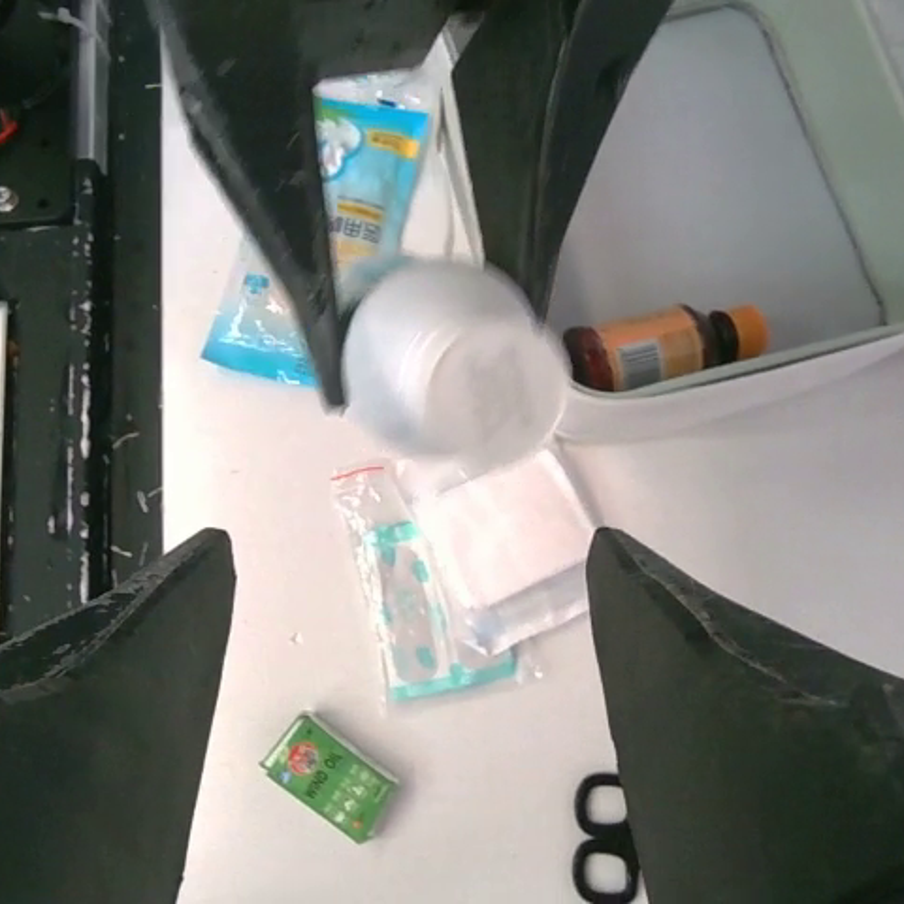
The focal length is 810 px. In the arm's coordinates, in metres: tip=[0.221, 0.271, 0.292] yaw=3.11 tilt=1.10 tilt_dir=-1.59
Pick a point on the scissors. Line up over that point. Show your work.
Scissors: at (609, 842)
Going straight down, the gripper lands at: (429, 597)
Error right in the image ≈ 0.089 m
Error up in the image ≈ -0.121 m
Image right, in the arm's axes = (cos(yaw), sin(yaw)) = (cos(3.11), sin(3.11)) = (-1.000, 0.032)
Image up, in the arm's axes = (-sin(yaw), cos(yaw)) = (-0.032, -1.000)
Move = error right × image right + error up × image up = 0.089 × (-1.000, 0.032) + (-0.121) × (-0.032, -1.000) = (-0.085, 0.124) m
Target = tip + move = (0.221, 0.271) + (-0.085, 0.124) = (0.136, 0.395) m
Length of the move = √((-0.085)² + 0.124²) = 0.150 m
Lined up already (within 0.02 m)? 0.150 ≥ 0.02, so no
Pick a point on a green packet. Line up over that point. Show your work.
Green packet: at (315, 763)
Going straight down, the gripper lands at: (429, 597)
Error right in the image ≈ -0.056 m
Error up in the image ≈ -0.081 m
Image right, in the arm's axes = (cos(yaw), sin(yaw)) = (cos(3.11), sin(3.11)) = (-1.000, 0.032)
Image up, in the arm's axes = (-sin(yaw), cos(yaw)) = (-0.032, -1.000)
Move = error right × image right + error up × image up = -0.056 × (-1.000, 0.032) + (-0.081) × (-0.032, -1.000) = (0.059, 0.079) m
Target = tip + move = (0.221, 0.271) + (0.059, 0.079) = (0.280, 0.350) m
Length of the move = √(0.059² + 0.079²) = 0.099 m
Lined up already (within 0.02 m)? 0.099 ≥ 0.02, so no
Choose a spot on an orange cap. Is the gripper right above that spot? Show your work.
Orange cap: at (748, 319)
Going straight down, the gripper lands at: (429, 597)
Error right in the image ≈ 0.166 m
Error up in the image ≈ 0.138 m
Image right, in the arm's axes = (cos(yaw), sin(yaw)) = (cos(3.11), sin(3.11)) = (-1.000, 0.032)
Image up, in the arm's axes = (-sin(yaw), cos(yaw)) = (-0.032, -1.000)
Move = error right × image right + error up × image up = 0.166 × (-1.000, 0.032) + 0.138 × (-0.032, -1.000) = (-0.170, -0.133) m
Target = tip + move = (0.221, 0.271) + (-0.170, -0.133) = (0.051, 0.138) m
Length of the move = √((-0.170)² + (-0.133)²) = 0.216 m
Lined up (within 0.02 m)? 0.216 ≥ 0.02, so no
